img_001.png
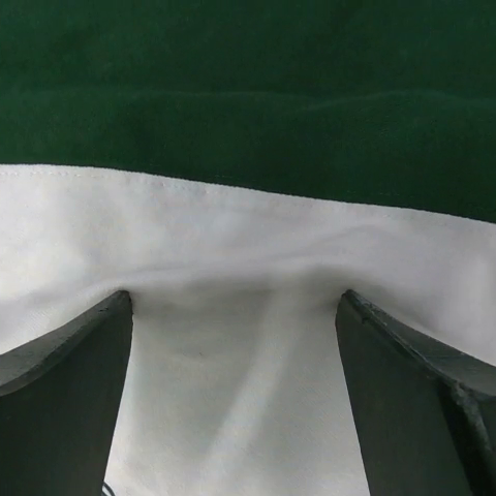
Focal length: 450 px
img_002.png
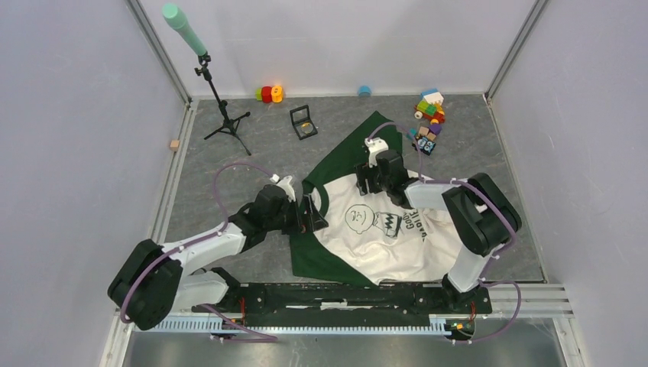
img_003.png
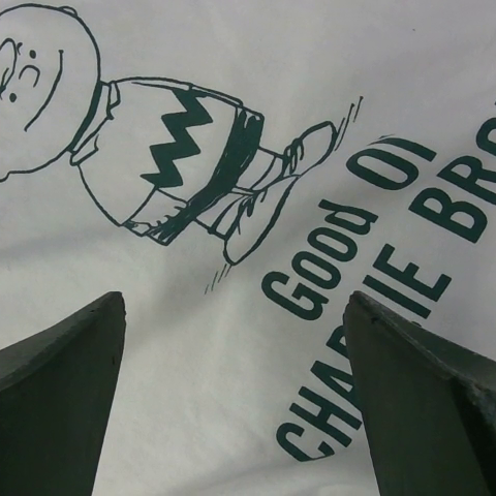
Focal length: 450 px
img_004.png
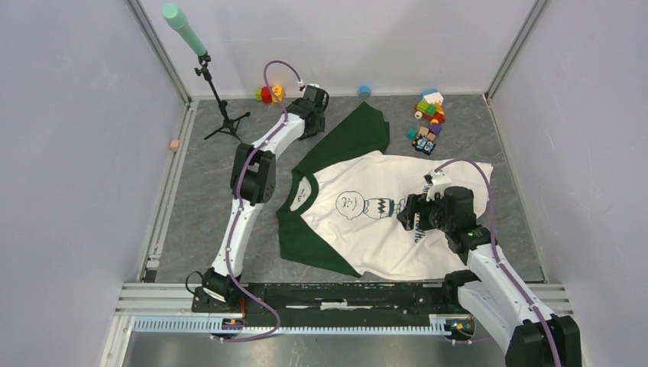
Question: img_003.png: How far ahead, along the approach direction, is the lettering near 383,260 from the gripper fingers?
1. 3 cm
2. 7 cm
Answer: 1

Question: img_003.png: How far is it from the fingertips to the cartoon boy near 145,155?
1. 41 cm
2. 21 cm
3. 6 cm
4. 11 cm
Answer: 4

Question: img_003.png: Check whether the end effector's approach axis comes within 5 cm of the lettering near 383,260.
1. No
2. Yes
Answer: 1

